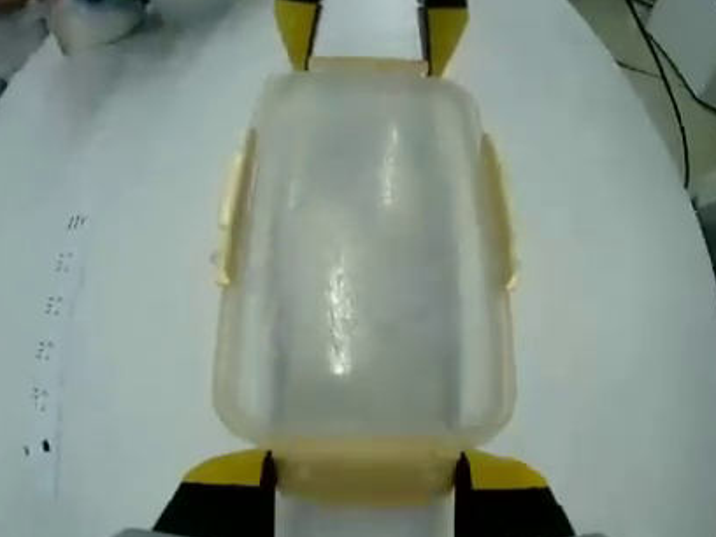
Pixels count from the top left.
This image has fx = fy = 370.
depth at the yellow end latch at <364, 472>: 104 mm
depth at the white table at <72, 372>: 230 mm
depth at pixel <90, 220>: 288 mm
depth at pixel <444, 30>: 151 mm
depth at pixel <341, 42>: 353 mm
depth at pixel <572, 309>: 220 mm
